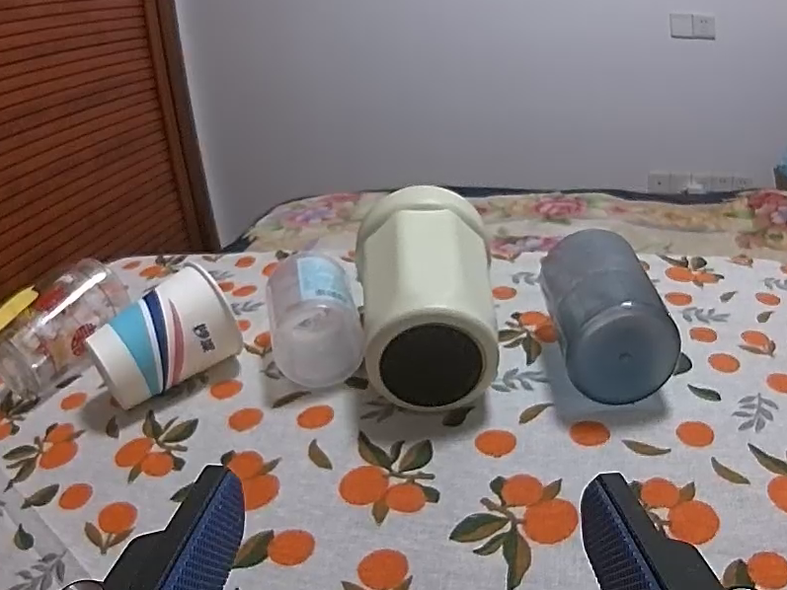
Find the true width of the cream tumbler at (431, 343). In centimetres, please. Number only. 6.8
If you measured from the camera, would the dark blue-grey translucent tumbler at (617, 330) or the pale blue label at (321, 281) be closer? dark blue-grey translucent tumbler
